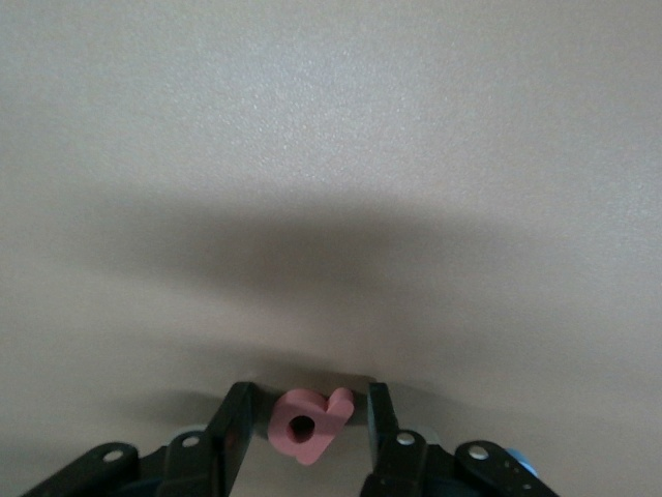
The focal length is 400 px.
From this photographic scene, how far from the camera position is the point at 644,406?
0.535 feet

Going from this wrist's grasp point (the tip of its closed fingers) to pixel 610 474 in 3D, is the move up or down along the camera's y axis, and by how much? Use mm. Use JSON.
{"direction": "down", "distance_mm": 32}

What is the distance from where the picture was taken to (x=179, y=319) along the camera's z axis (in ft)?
0.484

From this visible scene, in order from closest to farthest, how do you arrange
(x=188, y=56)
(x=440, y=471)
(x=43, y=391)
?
(x=440, y=471) → (x=188, y=56) → (x=43, y=391)

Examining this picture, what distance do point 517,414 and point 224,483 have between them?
0.115 metres

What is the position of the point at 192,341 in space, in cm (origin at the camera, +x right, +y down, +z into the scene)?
(-5.3, 3.3, 14.9)

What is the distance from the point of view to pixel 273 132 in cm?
13.6

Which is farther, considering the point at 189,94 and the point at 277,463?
the point at 277,463

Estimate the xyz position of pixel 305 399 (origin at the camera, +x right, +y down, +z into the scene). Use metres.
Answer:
(-0.011, 0.055, 0.151)

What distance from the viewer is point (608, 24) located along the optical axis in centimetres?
13.4

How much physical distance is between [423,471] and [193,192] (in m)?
0.111

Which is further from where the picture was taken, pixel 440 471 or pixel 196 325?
pixel 196 325

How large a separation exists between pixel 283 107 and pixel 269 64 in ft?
0.046

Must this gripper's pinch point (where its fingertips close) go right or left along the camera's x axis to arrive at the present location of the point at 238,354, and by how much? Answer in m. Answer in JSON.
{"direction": "left", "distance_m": 0.026}

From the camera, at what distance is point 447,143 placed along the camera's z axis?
13.9 cm

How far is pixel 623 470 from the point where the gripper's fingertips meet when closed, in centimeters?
13.6

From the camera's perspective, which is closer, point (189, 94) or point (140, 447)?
point (189, 94)

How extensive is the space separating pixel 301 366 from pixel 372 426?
0.114 ft

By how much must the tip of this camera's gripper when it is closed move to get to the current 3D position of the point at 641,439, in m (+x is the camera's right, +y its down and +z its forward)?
(0.139, 0.016, 0.002)

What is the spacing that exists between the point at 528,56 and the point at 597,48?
0.078 ft

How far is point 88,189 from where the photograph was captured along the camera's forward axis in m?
0.137

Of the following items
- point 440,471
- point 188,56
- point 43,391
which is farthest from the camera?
point 43,391

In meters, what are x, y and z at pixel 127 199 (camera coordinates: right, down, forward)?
(-0.072, -0.019, 0.138)

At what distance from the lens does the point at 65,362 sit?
0.149 meters

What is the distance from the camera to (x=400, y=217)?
0.144 metres

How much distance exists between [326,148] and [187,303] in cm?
7.5

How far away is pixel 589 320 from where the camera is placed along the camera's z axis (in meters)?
0.155
